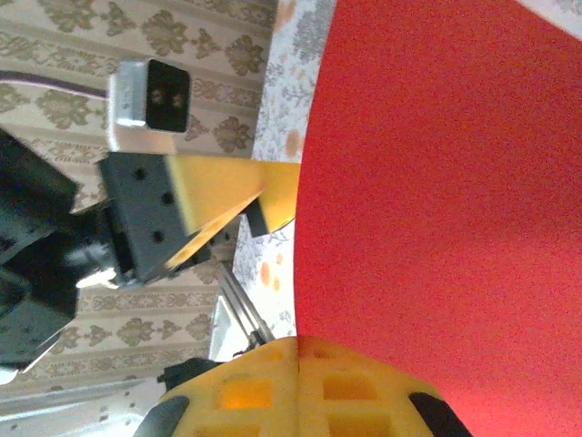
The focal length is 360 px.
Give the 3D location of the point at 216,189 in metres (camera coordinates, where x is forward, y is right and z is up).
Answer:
(0.151, -0.033, 0.012)

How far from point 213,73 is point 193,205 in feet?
1.773

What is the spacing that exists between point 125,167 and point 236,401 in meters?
0.118

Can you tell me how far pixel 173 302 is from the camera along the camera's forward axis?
73.7 cm

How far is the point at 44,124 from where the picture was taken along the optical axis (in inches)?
21.22

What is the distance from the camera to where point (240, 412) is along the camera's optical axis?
0.192 ft

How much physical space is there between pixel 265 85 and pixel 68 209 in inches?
16.88

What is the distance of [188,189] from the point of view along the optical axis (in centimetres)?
14.7

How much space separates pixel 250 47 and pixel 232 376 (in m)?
0.656

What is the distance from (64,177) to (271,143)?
1.146ft

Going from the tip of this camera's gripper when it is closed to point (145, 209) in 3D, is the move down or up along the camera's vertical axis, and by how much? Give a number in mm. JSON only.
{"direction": "up", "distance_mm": 39}

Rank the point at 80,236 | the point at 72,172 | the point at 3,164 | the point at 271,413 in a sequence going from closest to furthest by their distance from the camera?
the point at 271,413, the point at 3,164, the point at 80,236, the point at 72,172

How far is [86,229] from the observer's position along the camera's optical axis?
23.7 cm

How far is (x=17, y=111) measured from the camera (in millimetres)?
520

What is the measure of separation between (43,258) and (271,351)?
0.783 feet

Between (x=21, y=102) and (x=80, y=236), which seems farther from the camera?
(x=21, y=102)

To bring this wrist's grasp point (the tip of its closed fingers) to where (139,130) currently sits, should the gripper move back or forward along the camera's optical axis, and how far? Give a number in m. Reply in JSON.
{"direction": "forward", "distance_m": 0.123}

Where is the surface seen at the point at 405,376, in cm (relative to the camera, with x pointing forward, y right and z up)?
(6.8, 2.2, -3.1)

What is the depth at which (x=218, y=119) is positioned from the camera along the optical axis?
0.648 metres

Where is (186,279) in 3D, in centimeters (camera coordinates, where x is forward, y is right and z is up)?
(73.4, -22.1, -12.8)

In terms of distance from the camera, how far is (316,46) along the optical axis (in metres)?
0.448

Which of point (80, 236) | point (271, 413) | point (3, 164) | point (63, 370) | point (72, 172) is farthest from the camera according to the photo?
point (63, 370)

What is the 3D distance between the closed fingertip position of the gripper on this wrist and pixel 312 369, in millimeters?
22

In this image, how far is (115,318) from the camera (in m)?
0.690

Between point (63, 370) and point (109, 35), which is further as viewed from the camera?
point (63, 370)

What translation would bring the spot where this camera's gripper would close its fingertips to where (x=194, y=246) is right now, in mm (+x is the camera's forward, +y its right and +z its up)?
(72, -48, 23)
